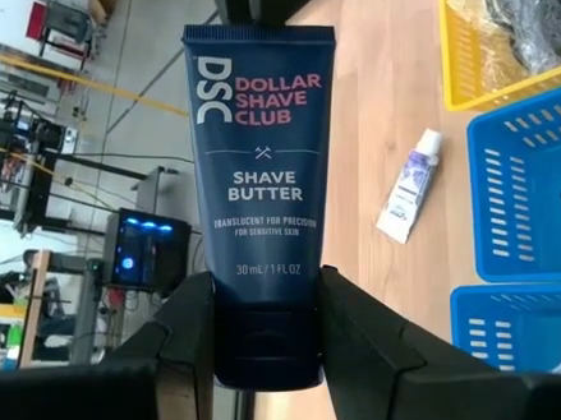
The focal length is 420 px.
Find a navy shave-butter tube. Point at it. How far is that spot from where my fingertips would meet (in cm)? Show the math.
Where the fingertips would meet: pixel (266, 284), depth ≈ 11.0 cm
Navy shave-butter tube: pixel (260, 69), depth ≈ 11.5 cm
Forward = object depth - fingertip depth = 11.5 - 11.0 = 0.5 cm
Right of the fingertips ≈ -0.1 cm
Down from the fingertips ≈ -5.9 cm
Distance = sqrt(forward^2 + right^2 + down^2) = sqrt(0.5^2 + (-0.1)^2 + (-5.9)^2) = 5.9 cm
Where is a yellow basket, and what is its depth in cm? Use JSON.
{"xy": [470, 95], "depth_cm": 30.8}
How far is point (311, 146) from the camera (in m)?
0.107
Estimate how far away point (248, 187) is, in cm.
10.3
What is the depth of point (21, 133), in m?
2.620
